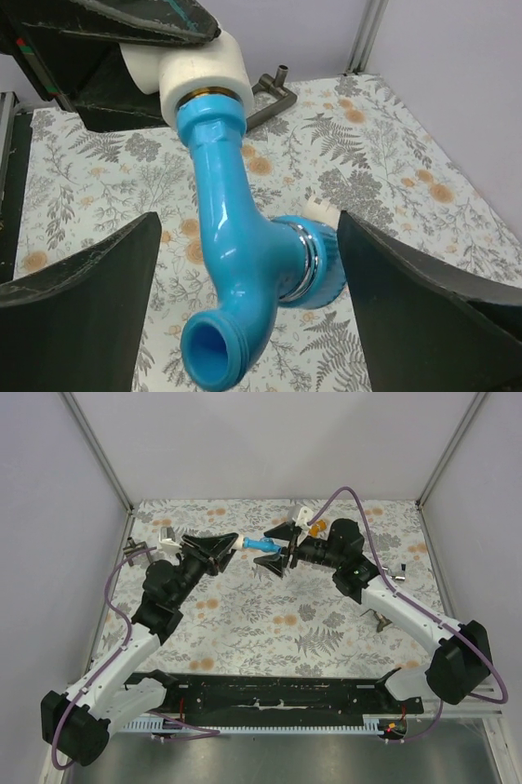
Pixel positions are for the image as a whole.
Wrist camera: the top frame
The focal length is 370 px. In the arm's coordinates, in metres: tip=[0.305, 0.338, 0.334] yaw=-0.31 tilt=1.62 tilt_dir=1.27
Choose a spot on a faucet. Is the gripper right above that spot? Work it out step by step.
Faucet: pixel (236, 252)
Going straight down, the gripper lands at: (248, 222)
Gap right in the image ≈ -0.006 m
Gap up in the image ≈ -0.029 m
Image right, in the arm's axes = (cos(yaw), sin(yaw)) = (cos(-0.31), sin(-0.31)) = (0.952, -0.305)
Image up, in the arm's axes = (-sin(yaw), cos(yaw)) = (0.305, 0.952)
Move = gap right * image right + gap up * image up = -0.006 * (0.952, -0.305) + (-0.029) * (0.305, 0.952) = (-0.015, -0.026) m
New position = tip + move = (0.305, 0.338) + (-0.015, -0.026) = (0.290, 0.312) m
Distance to move = sqrt((-0.015)^2 + (-0.026)^2) = 0.030 m
Lined up (within 0.02 m)? 0.030 >= 0.02, so no
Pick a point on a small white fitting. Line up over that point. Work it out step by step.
Small white fitting: pixel (318, 208)
Going straight down, the gripper lands at: (248, 222)
Gap right in the image ≈ 0.132 m
Gap up in the image ≈ 0.226 m
Image right, in the arm's axes = (cos(yaw), sin(yaw)) = (cos(-0.31), sin(-0.31)) = (0.952, -0.305)
Image up, in the arm's axes = (-sin(yaw), cos(yaw)) = (0.305, 0.952)
Move = gap right * image right + gap up * image up = 0.132 * (0.952, -0.305) + 0.226 * (0.305, 0.952) = (0.195, 0.175) m
New position = tip + move = (0.305, 0.338) + (0.195, 0.175) = (0.500, 0.513) m
Distance to move = sqrt(0.195^2 + 0.175^2) = 0.262 m
Lined up before the move (within 0.02 m)? 0.262 >= 0.02, so no
